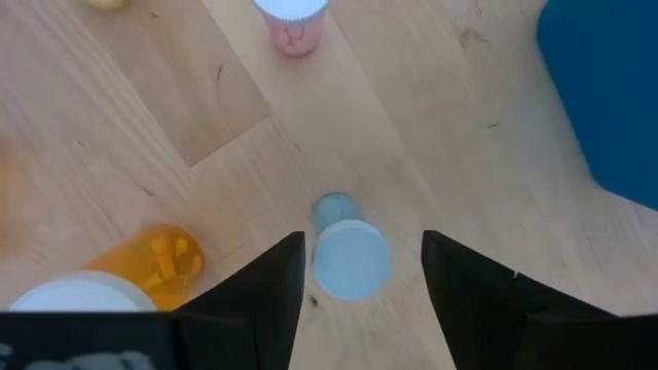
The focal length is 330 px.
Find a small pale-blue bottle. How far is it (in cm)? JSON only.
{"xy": [350, 260], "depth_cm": 10.7}
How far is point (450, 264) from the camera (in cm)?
8.4
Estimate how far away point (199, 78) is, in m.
0.150
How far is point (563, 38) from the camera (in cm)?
14.5
